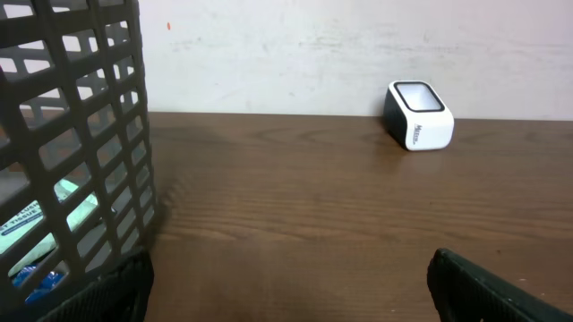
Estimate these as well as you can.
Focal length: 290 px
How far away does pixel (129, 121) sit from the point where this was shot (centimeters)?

22 cm

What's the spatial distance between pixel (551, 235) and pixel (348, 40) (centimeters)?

43 cm

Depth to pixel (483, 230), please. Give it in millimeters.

340 mm

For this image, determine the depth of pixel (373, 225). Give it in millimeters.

340 mm

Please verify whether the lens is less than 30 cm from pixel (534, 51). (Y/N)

N

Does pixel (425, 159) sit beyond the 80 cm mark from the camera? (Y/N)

N

